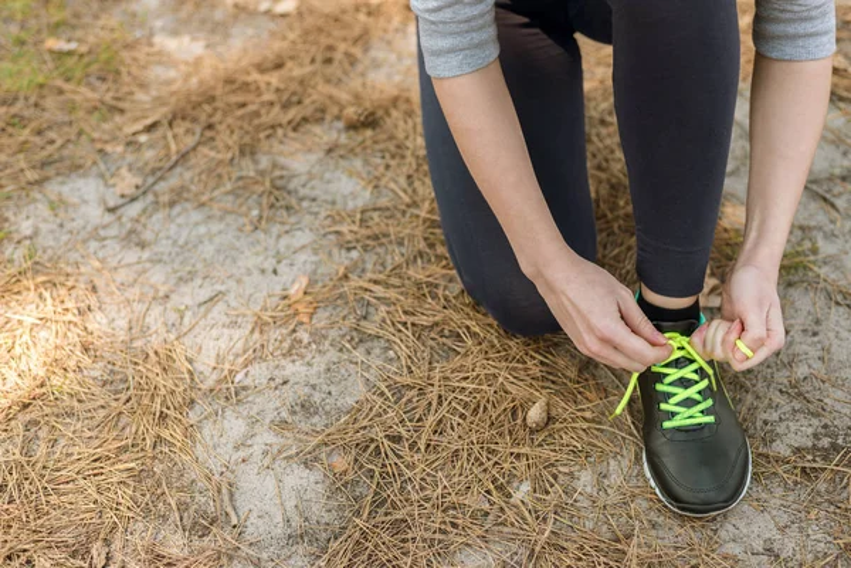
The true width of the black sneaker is 3.5 inches.
